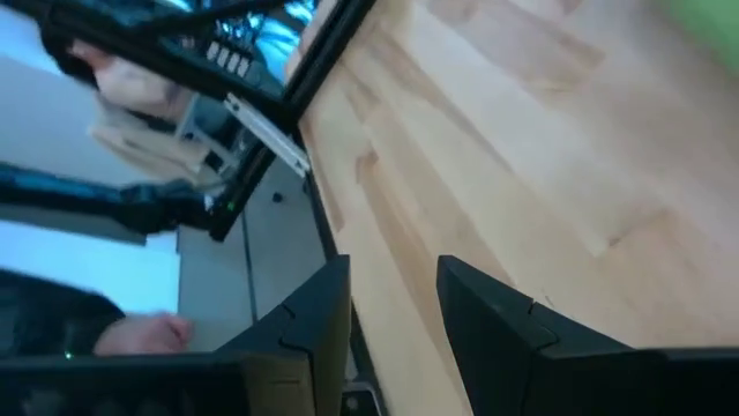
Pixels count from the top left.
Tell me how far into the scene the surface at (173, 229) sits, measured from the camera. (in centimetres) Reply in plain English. The distance from the camera to the surface at (173, 229) comes out to 61.9 centimetres.
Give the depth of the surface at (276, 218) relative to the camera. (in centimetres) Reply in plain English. The surface at (276, 218) appears at a camera distance of 246.9 centimetres.
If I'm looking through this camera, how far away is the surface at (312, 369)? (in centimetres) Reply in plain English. The estimated depth of the surface at (312, 369) from the camera is 5.5 centimetres.
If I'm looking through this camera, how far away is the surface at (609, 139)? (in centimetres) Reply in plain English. The z-distance from the camera to the surface at (609, 139) is 21.8 centimetres.
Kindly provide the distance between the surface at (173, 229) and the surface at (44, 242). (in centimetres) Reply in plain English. In the real scene, the surface at (173, 229) and the surface at (44, 242) are separated by 356.9 centimetres, point to point.
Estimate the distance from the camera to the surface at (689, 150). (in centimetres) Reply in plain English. As far as I can tell, the surface at (689, 150) is 18.7 centimetres from the camera.
